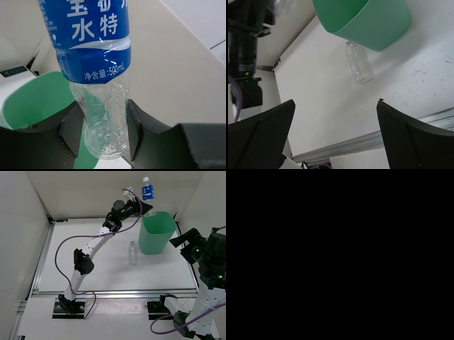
Q: Is point 342,32 more distant from the camera than 20 cm? Reply YES or NO.
A: YES
Q: Which has the larger distance to the camera, point 312,96 or point 345,50?
A: point 312,96
Q: Which of point 330,34 or point 233,105 is the shorter distance from the camera?
A: point 233,105
Q: Tell me the distance from the viewpoint to point 351,37. (in cm) A rough figure will do.
A: roughly 39 cm
Q: In this picture, how far from the camera is point 445,52, in cm? A rough figure will do.
A: roughly 41 cm
Q: distance point 445,52 and point 351,37
(in cm) A rough figure will do.
A: roughly 29 cm
